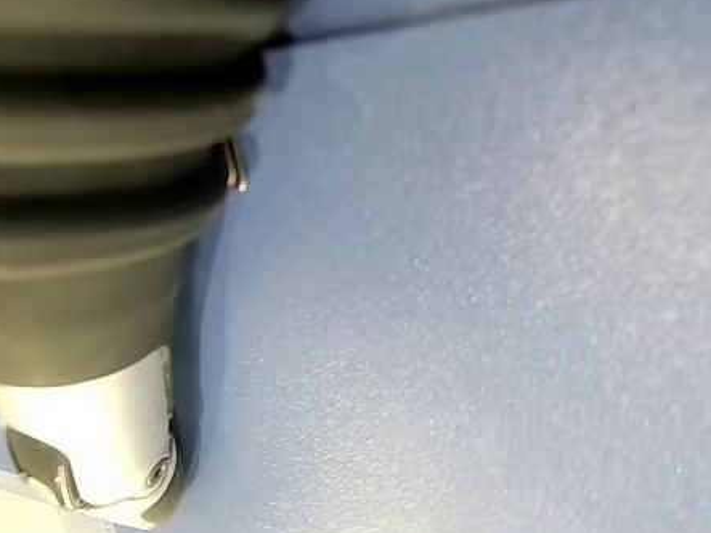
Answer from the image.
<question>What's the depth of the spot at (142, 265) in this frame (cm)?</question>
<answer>The depth is 9 centimeters.</answer>
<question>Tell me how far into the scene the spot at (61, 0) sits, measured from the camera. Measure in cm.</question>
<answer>The camera is 6 centimeters from the spot at (61, 0).</answer>
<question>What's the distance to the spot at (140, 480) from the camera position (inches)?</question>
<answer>It's about 5 inches away.</answer>
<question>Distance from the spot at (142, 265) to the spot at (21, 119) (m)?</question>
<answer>Roughly 0.03 meters.</answer>
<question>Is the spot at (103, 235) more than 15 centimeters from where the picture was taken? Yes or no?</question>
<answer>no</answer>
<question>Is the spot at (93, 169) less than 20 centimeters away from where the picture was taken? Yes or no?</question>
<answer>yes</answer>
